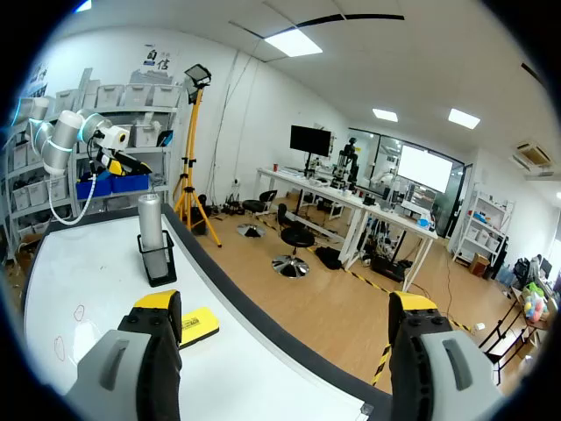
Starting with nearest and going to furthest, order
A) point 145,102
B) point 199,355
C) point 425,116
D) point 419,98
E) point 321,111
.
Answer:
point 199,355 < point 145,102 < point 419,98 < point 425,116 < point 321,111

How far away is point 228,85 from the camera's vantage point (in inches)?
86.78

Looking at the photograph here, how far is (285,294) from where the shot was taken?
4.706 feet

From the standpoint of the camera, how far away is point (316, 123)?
4.045 metres

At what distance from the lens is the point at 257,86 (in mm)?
2565

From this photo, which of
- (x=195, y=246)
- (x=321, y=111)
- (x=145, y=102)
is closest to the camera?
(x=195, y=246)

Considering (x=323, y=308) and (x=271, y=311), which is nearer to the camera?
(x=271, y=311)

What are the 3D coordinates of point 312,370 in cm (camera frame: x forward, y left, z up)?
(23.1, -4.7, -26.7)

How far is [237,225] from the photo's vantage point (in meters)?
2.452

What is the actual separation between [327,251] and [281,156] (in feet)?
7.396

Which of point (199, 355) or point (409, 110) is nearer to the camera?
point (199, 355)

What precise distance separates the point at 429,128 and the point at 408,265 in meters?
3.478

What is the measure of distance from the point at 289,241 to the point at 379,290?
108.6 cm

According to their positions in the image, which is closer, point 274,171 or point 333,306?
point 333,306

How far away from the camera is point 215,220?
2.470m

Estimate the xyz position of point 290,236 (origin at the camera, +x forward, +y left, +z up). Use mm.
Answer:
(1628, -49, -191)

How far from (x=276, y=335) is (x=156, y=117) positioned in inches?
83.58

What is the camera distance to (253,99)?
2637mm

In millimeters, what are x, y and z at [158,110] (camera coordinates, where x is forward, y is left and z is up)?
(1290, 1250, 1023)

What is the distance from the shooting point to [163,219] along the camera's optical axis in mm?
600

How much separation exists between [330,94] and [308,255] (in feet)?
12.039

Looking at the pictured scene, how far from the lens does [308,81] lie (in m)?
3.112

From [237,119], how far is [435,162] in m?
2.764
